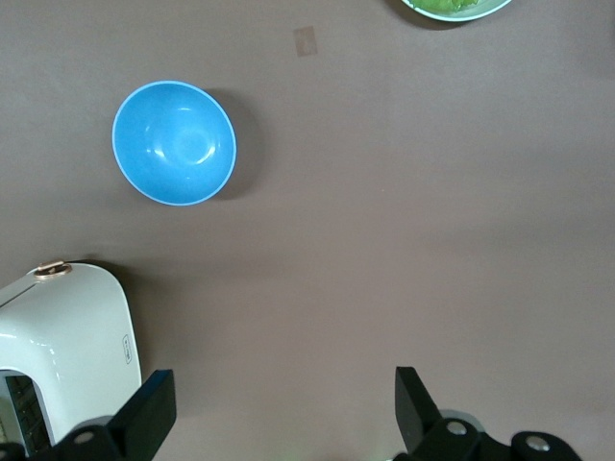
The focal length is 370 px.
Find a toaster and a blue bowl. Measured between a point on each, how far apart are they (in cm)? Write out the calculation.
Toaster: pixel (69, 357), depth ~ 39.0 cm
Blue bowl: pixel (174, 134), depth ~ 44.5 cm
Offset in the image plane ~ 26.6 cm
Depth offset = 44.5 - 39.0 = 5.5 cm
Straight-line distance = sqrt(offset in the image plane**2 + depth offset**2) = sqrt(26.6**2 + 5.5**2) = 27.2 cm
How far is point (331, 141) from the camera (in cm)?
46.2
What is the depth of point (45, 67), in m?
0.429
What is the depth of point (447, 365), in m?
0.563
